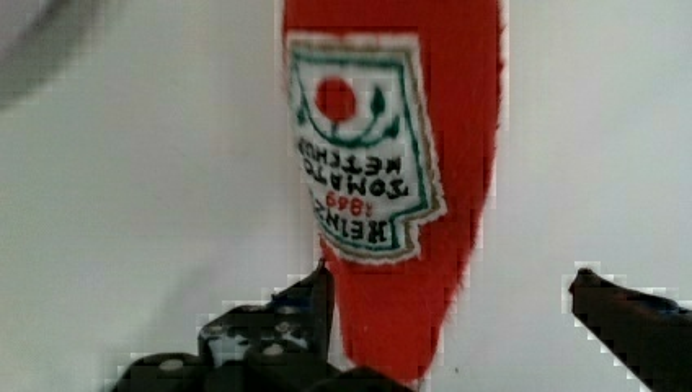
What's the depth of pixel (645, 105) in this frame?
210 mm
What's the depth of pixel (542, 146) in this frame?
210 mm
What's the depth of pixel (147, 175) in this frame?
204 mm
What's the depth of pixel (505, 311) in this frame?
204 mm
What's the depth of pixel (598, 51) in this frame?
214 mm
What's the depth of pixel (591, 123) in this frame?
210 mm
